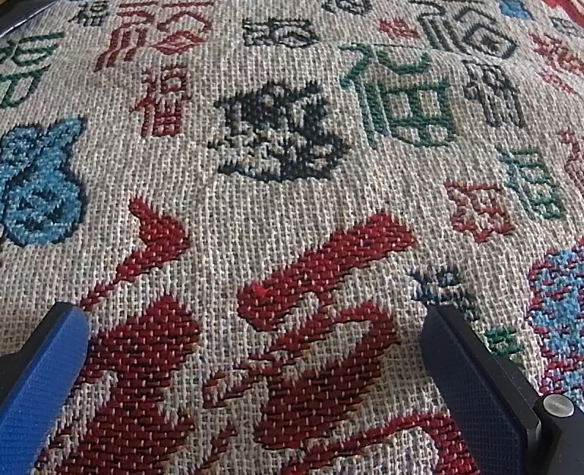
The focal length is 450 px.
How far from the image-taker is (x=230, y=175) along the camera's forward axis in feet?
0.470

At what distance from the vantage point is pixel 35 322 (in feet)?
0.367

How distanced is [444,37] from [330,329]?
156mm

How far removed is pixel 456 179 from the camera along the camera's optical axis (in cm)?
14.8

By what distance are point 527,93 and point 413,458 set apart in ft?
0.499

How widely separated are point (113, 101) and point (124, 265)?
72 millimetres

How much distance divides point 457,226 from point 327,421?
0.073 metres

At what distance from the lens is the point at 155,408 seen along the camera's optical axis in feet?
0.345

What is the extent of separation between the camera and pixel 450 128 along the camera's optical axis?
0.526ft

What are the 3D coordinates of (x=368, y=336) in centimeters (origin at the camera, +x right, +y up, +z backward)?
(2.1, -2.7, -11.9)

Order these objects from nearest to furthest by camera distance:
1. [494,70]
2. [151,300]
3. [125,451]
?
[125,451]
[151,300]
[494,70]

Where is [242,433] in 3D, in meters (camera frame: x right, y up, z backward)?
(-0.011, -0.049, -0.104)

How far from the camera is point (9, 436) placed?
64 millimetres

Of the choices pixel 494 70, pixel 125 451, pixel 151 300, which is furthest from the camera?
pixel 494 70

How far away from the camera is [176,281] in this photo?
0.405 ft

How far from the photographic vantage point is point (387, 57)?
17.5cm

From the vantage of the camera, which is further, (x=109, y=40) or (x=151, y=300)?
(x=109, y=40)

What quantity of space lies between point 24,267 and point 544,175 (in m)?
0.182

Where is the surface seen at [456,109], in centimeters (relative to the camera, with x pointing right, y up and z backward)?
(6.5, 4.8, -16.4)

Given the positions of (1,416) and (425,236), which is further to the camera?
(425,236)

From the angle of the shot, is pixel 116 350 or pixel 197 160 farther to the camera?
pixel 197 160

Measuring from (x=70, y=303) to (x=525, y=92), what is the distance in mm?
190

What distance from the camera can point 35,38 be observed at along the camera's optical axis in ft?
0.589
